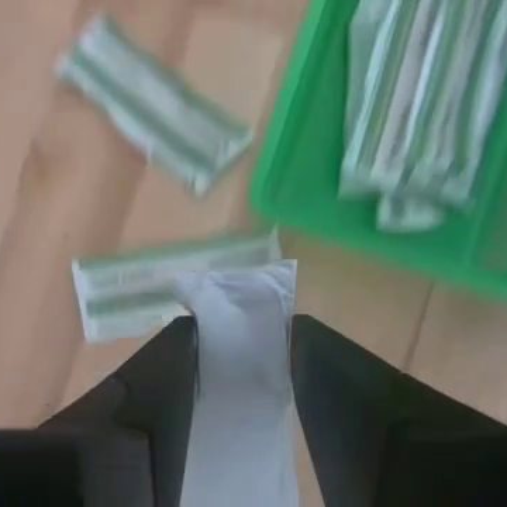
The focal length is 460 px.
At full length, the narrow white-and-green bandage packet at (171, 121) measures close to 3.3 inches.
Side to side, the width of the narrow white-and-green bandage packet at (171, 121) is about 1.3 inches.
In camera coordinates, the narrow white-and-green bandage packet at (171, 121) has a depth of 7.8 inches.
